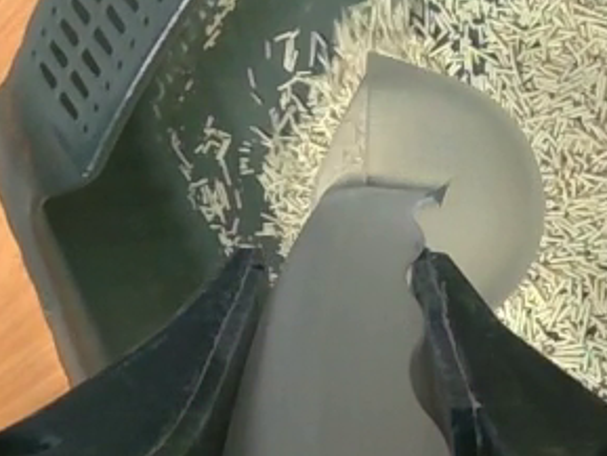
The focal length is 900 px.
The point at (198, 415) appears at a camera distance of 0.088 metres.
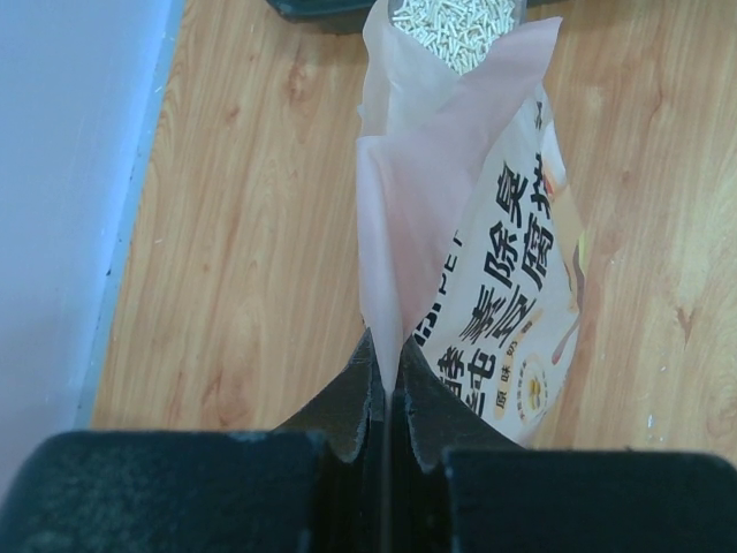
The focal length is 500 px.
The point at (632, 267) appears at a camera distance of 0.351 metres.
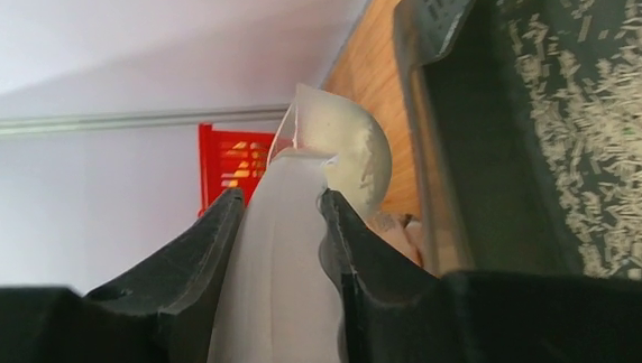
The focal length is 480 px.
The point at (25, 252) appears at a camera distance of 1.021 metres.
